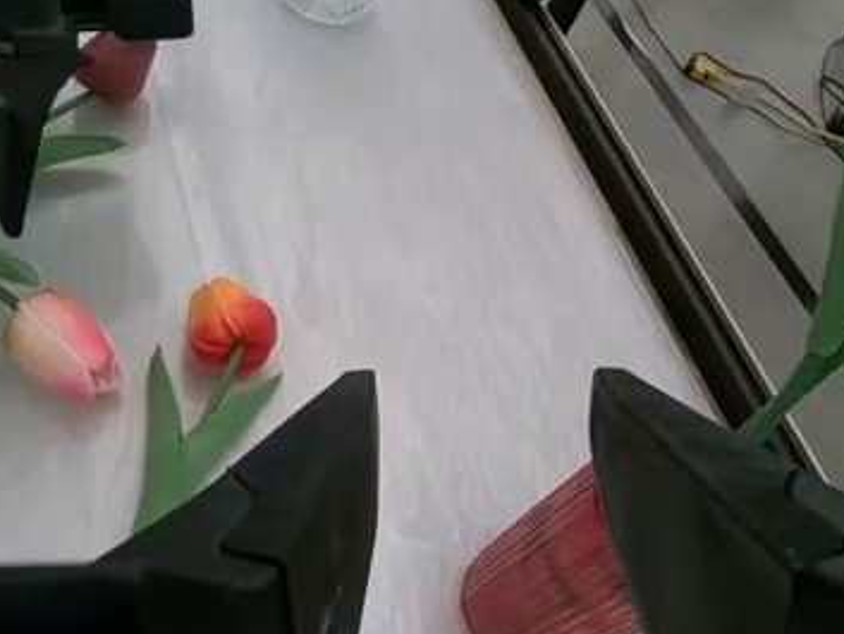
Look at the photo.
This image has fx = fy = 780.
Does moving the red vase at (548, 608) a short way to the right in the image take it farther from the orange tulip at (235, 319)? Yes
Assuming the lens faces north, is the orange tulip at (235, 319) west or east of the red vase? West
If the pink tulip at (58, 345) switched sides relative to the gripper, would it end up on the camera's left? No
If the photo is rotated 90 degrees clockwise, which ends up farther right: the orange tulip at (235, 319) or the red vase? The orange tulip
